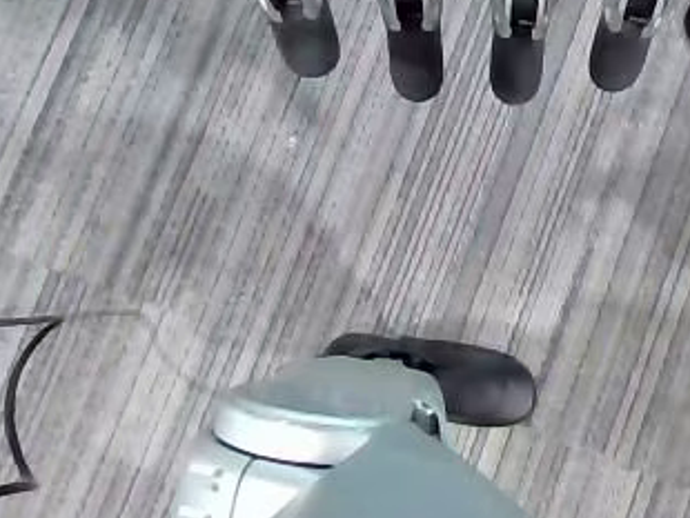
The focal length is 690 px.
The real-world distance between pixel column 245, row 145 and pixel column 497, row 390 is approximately 29 cm.
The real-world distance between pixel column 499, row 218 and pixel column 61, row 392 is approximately 39 cm.
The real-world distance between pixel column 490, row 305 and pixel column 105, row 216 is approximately 33 cm.
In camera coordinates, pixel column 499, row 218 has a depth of 57 cm.
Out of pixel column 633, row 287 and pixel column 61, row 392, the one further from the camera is pixel column 61, row 392.
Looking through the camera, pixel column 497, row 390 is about 56 cm away.
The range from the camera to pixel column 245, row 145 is 61 cm.
